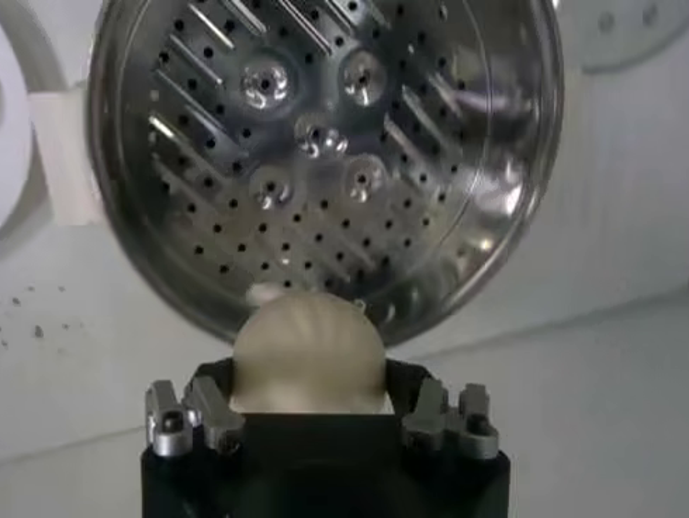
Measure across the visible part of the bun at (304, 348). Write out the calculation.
True size: about 7.5 cm
Edge pixels: (232, 348), (384, 348)
Size in pixels = 384 - 232 = 152 px
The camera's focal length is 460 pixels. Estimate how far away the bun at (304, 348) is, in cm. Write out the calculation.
Depth = focal length * true size / size in pixels = 460 * 7.5 / 152 = 22.7 cm
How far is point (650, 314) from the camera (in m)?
0.614
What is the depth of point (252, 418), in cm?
16.6
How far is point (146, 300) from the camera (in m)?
0.518
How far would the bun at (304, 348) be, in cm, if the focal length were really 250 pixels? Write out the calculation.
Depth = focal length * true size / size in pixels = 250 * 7.5 / 152 = 12.3 cm
